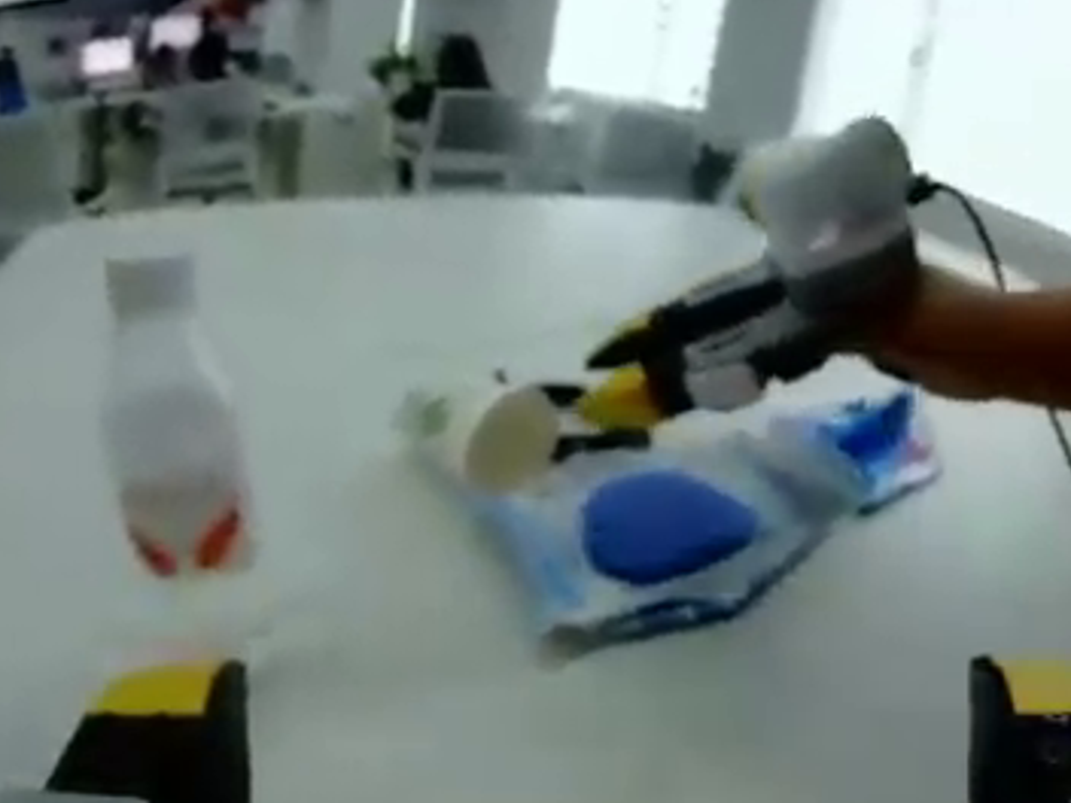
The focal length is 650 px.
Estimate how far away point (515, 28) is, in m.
4.577
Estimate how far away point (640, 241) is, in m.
1.014
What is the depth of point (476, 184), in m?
2.785
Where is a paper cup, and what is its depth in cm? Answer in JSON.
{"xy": [488, 433], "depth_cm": 34.0}
